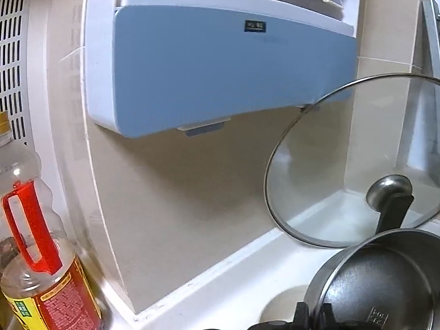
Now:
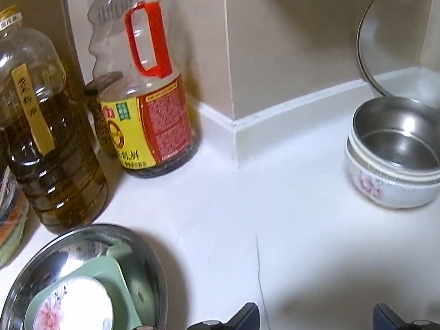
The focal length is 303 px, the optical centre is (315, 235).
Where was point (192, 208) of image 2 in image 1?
out of view
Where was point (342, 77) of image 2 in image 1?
[253, 233]
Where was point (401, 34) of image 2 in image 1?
[319, 162]
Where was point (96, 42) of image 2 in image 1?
out of view
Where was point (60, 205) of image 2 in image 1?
out of view
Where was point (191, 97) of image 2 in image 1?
[96, 268]
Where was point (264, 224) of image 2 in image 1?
out of view
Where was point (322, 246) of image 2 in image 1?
out of view
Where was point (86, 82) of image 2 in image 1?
out of view
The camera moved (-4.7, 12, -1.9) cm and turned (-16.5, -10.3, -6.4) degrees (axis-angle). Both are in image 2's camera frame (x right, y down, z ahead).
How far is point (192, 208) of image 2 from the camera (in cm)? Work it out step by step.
In image 1: out of view, so can't triangulate
Estimated depth ≈ 32.3 cm
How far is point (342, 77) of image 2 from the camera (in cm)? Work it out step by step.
In image 1: (253, 233)
Lens distortion: too large to triangulate
Estimated depth ≈ 43.0 cm
